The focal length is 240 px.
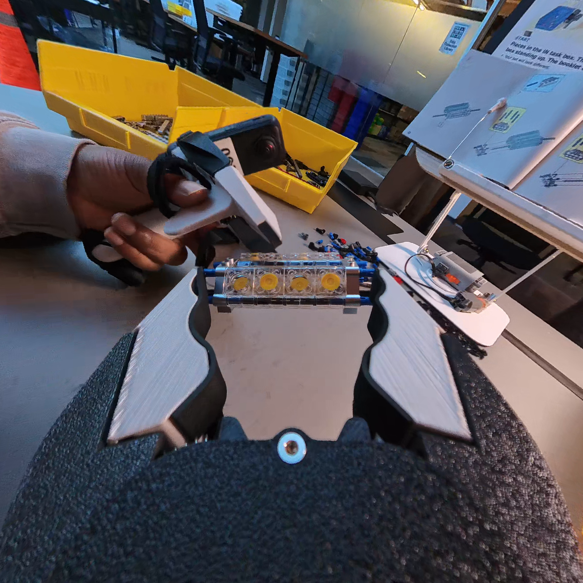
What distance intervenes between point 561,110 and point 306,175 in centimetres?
43.9

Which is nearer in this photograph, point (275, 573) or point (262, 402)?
point (275, 573)

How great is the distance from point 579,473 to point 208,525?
0.386 meters

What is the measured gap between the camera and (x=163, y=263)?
0.673 ft

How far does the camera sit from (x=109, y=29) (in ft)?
6.204

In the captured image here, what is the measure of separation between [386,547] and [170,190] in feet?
0.627

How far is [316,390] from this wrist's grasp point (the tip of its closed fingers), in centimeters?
12.0

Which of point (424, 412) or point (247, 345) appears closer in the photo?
point (424, 412)

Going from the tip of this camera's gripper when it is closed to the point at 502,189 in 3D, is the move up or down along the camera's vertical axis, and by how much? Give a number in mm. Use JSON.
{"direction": "up", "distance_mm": 110}

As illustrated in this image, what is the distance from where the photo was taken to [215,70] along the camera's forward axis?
2.746 m

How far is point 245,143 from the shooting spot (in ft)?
0.770

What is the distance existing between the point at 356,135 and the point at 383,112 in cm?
53.8

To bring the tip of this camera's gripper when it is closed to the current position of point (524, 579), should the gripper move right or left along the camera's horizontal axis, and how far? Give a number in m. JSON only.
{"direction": "right", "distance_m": 0.035}

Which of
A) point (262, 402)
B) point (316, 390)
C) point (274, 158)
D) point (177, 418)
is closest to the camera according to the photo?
point (177, 418)

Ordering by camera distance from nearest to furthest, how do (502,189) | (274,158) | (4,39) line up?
1. (274,158)
2. (502,189)
3. (4,39)

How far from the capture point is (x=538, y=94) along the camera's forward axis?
11.46 inches

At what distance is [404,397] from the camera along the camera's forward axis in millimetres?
66

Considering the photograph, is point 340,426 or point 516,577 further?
point 340,426

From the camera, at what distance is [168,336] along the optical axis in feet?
0.279

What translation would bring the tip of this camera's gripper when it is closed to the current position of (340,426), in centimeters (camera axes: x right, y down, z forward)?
(3.9, 12.4, 4.6)

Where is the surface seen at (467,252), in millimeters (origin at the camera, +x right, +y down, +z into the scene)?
(1890, -417, 2632)

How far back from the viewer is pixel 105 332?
0.625 feet

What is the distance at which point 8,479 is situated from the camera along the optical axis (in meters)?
0.123

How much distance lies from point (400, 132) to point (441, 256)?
5.775 metres

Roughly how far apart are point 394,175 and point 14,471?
251.1cm

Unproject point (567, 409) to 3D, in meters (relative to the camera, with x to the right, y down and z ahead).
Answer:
(0.346, 0.147, 0.306)

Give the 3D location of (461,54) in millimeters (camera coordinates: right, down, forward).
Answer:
(2152, -3006, 3098)
